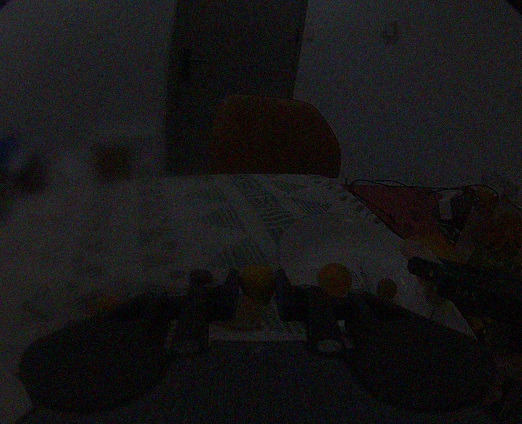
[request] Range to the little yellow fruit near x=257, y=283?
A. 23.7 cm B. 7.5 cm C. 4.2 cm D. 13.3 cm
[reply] D. 13.3 cm
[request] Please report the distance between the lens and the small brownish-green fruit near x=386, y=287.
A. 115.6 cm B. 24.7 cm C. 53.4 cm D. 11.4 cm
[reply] B. 24.7 cm
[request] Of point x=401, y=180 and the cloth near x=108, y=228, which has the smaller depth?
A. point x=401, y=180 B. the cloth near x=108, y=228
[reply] B. the cloth near x=108, y=228
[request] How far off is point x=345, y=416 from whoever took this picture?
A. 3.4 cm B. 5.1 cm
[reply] A. 3.4 cm
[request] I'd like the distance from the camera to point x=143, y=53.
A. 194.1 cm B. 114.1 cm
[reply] B. 114.1 cm
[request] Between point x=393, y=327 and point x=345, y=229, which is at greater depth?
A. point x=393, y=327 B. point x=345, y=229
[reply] B. point x=345, y=229
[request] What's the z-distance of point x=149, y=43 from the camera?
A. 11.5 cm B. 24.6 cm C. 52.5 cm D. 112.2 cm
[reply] D. 112.2 cm
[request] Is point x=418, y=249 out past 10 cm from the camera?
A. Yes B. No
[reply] A. Yes
